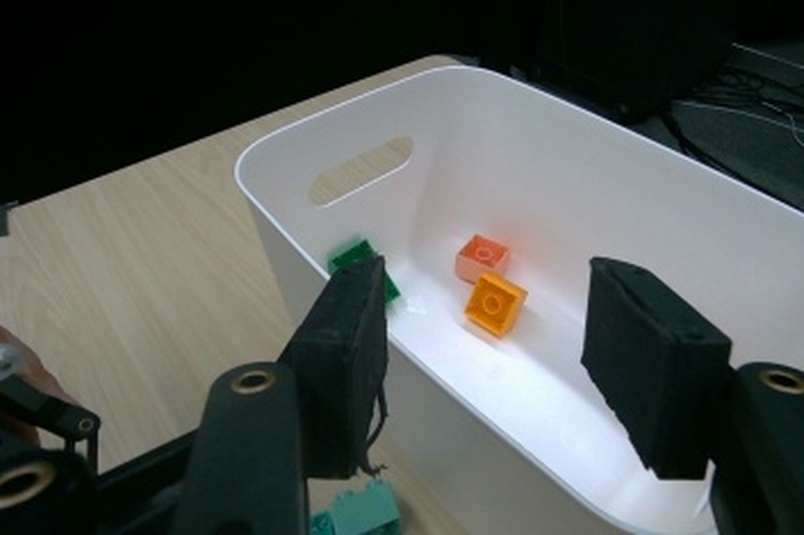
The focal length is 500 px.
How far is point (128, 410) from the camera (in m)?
0.308
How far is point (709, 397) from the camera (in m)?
0.071
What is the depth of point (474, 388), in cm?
32.1
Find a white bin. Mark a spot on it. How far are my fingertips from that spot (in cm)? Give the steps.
Where the fingertips would meet: at (484, 289), depth ~ 11.2 cm
White bin: at (524, 174), depth ~ 33.9 cm
Ahead = object depth - fingertip depth = 33.9 - 11.2 = 22.7 cm
Right of the fingertips ~ 4.5 cm
Down from the fingertips ~ -6.6 cm
Distance = sqrt(ahead**2 + right**2 + down**2) = sqrt(22.7**2 + 4.5**2 + (-6.6)**2) = 24.1 cm
